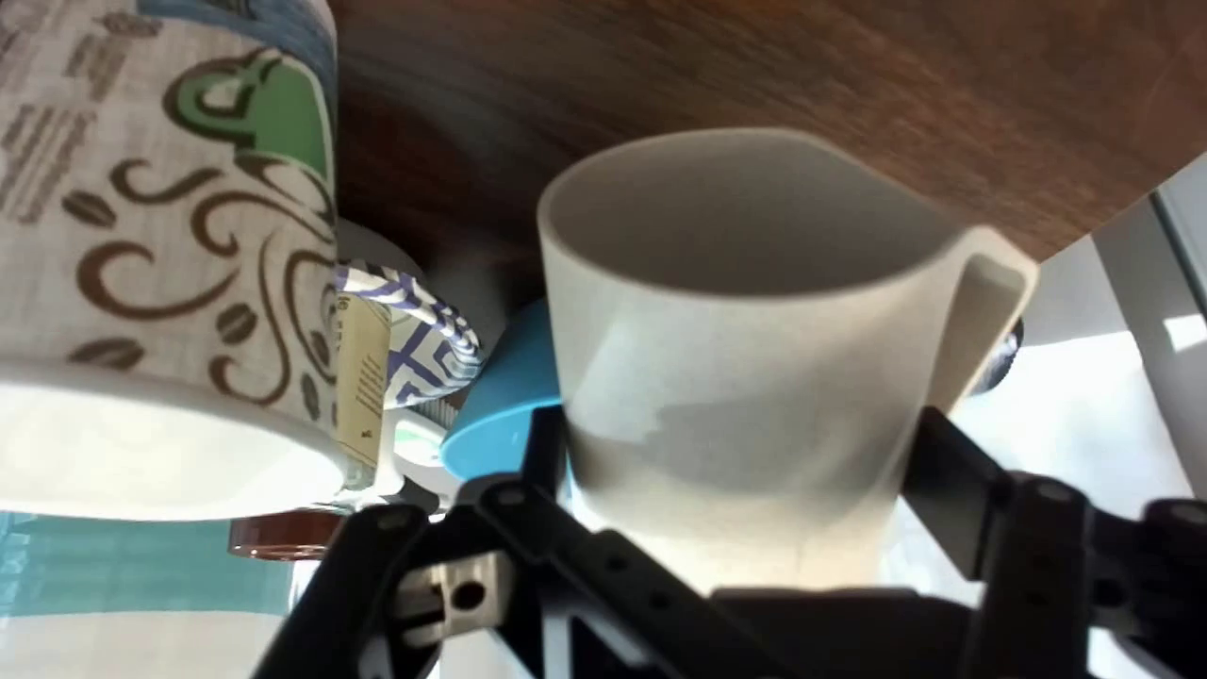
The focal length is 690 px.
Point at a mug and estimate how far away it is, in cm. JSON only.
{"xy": [781, 307], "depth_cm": 10.9}
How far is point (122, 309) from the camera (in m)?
0.099
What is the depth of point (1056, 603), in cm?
8.5
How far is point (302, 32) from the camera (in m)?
0.151
